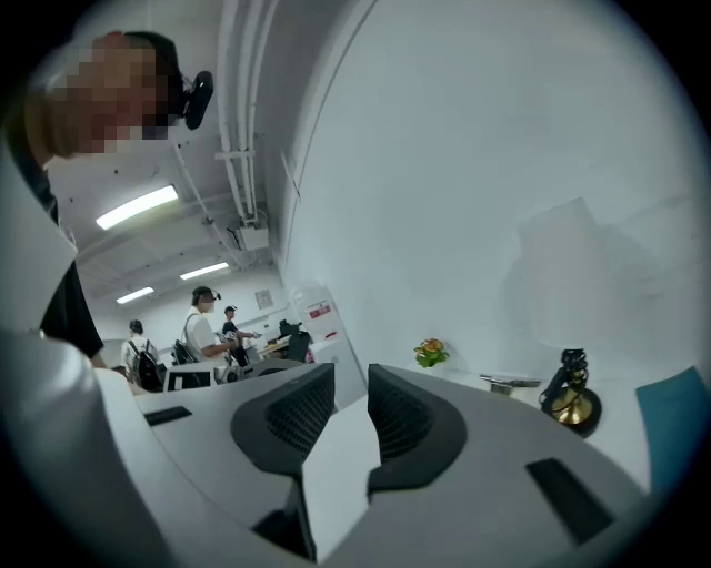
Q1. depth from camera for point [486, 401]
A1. Roughly 54 mm

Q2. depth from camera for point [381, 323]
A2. Roughly 818 mm

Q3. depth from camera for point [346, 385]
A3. Roughly 1216 mm

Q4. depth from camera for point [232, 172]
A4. Roughly 1422 mm

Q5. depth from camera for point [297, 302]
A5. Roughly 1317 mm

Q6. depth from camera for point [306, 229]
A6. Roughly 1436 mm

